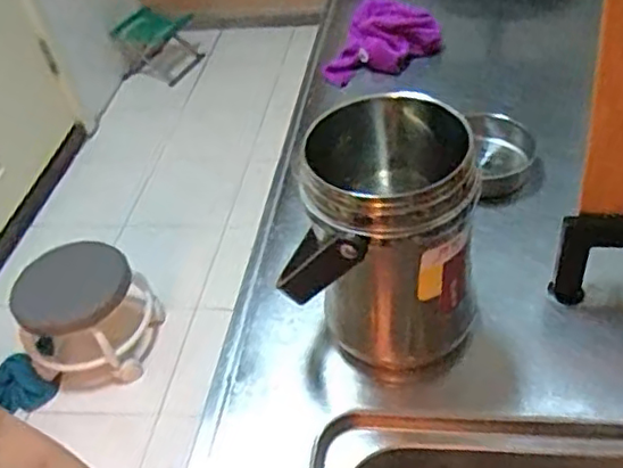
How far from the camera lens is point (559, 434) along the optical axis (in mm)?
543

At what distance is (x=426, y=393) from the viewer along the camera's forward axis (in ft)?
1.888

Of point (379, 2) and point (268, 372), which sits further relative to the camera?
point (379, 2)

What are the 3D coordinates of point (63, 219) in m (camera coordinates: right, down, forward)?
(-0.804, -0.048, 2.337)

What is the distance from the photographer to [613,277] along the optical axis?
2.116ft

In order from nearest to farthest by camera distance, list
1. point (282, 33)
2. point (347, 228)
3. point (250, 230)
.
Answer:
point (347, 228) → point (250, 230) → point (282, 33)

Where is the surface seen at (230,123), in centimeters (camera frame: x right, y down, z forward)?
(-30.6, -42.1, 266.3)

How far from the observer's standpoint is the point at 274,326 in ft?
2.155

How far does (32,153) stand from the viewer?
2293 millimetres

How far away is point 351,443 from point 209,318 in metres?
1.434

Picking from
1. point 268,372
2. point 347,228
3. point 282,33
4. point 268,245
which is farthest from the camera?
point 282,33

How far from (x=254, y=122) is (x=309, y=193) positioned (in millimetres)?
2162

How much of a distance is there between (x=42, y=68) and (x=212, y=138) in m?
0.601

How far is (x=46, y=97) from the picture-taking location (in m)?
2.374

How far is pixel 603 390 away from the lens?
0.558 metres

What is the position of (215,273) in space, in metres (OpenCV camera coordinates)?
(-0.289, 0.121, 2.133)

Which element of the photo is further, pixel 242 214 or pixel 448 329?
pixel 242 214

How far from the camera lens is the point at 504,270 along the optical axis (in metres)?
0.665

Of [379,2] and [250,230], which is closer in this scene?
[379,2]

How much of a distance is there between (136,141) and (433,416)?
7.529 feet

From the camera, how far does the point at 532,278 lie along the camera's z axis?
0.648 m

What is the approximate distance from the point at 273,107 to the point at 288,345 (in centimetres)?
205.3

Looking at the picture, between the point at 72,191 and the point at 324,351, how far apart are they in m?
1.999
